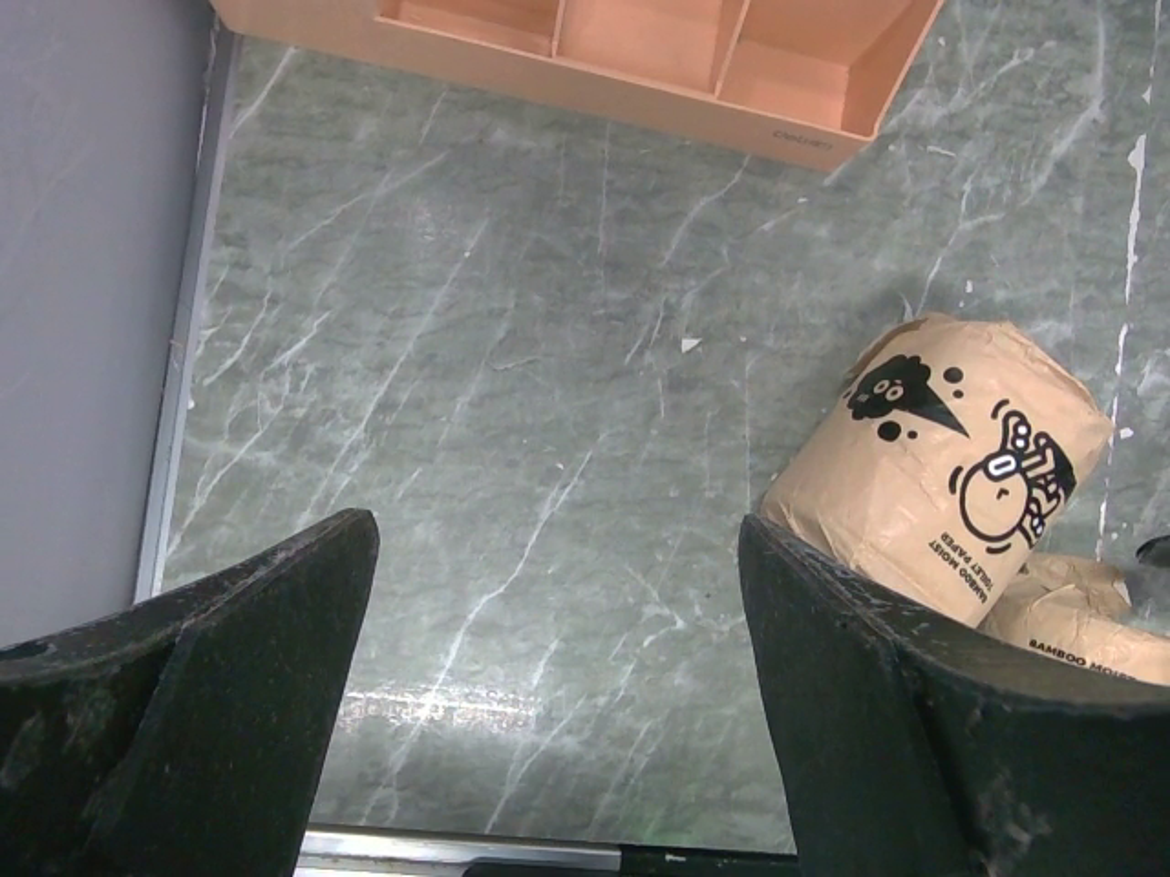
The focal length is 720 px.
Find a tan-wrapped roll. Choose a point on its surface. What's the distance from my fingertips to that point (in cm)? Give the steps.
Where the fingertips would meet: at (588, 533), depth: about 14.9 cm
Tan-wrapped roll: at (957, 443), depth: about 29.6 cm
Forward = object depth - fingertip depth = 29.6 - 14.9 = 14.7 cm
Right of the fingertips: about 15.4 cm
Down from the fingertips: about -1.9 cm
Distance = sqrt(forward^2 + right^2 + down^2) = sqrt(14.7^2 + 15.4^2 + (-1.9)^2) = 21.4 cm
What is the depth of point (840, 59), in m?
0.380
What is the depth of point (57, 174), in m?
0.271
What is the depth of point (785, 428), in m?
0.387
